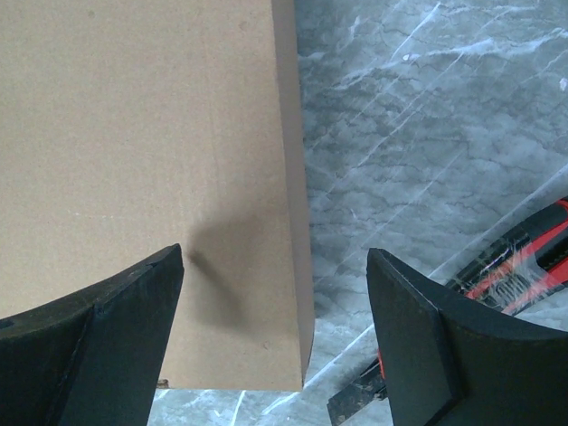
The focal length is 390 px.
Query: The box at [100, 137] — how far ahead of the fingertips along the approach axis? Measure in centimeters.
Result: 4.0 centimeters.
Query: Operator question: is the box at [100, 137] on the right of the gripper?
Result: No.
